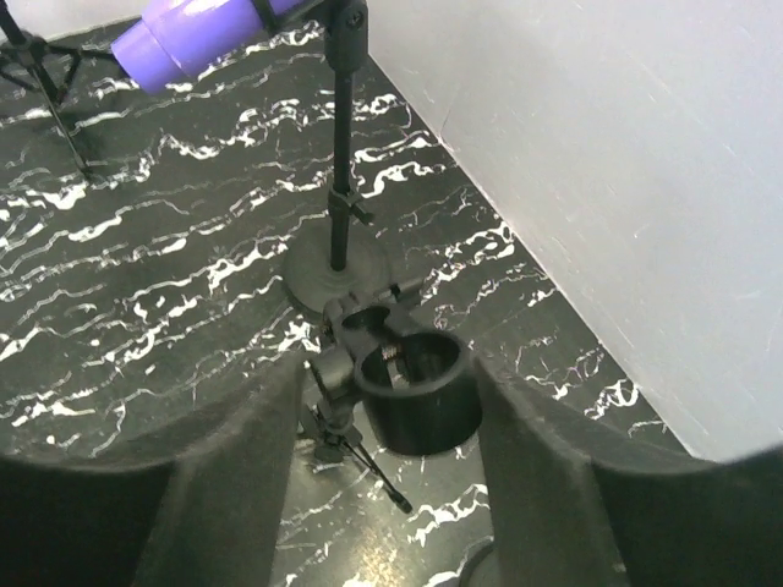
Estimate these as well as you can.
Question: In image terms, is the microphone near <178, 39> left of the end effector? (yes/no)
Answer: Yes.

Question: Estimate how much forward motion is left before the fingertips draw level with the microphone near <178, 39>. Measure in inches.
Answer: 5.5 inches.

